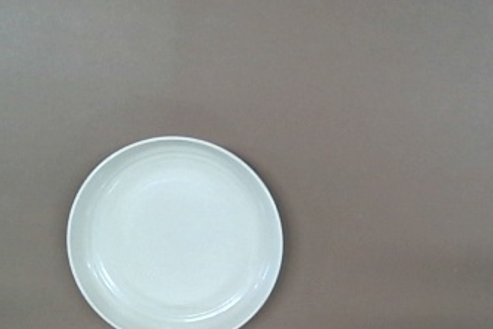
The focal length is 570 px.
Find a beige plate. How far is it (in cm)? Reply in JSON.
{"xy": [173, 242], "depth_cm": 54.5}
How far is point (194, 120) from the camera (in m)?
0.530
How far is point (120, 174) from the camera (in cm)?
52.8
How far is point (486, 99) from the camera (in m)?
0.528
